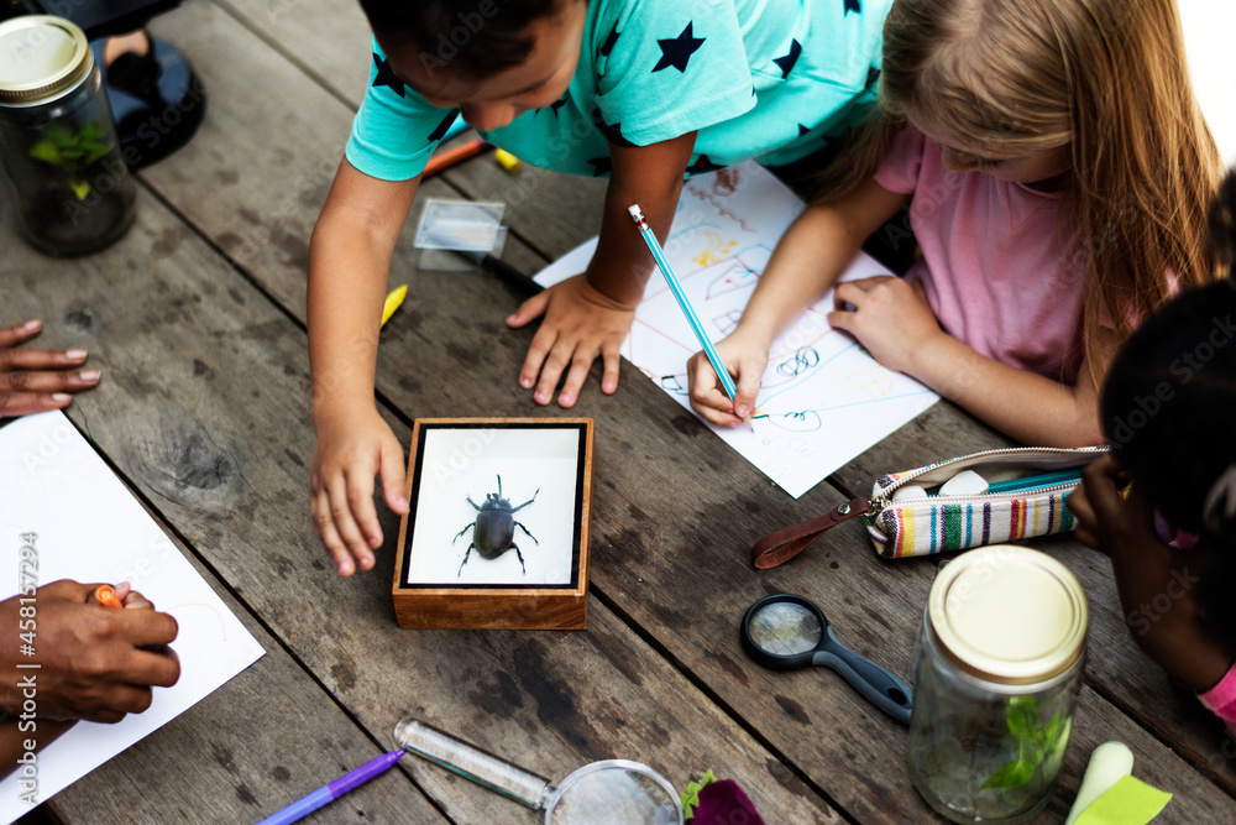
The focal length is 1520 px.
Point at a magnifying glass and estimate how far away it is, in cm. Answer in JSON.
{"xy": [817, 645], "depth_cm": 92.2}
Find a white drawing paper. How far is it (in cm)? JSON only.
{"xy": [800, 363], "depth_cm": 109.1}
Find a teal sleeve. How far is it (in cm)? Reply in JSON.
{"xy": [394, 128], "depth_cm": 103.1}
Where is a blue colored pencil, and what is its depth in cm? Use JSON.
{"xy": [684, 301], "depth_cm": 103.7}
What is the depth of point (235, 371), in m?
1.09
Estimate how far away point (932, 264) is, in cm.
113.6
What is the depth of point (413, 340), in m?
1.10
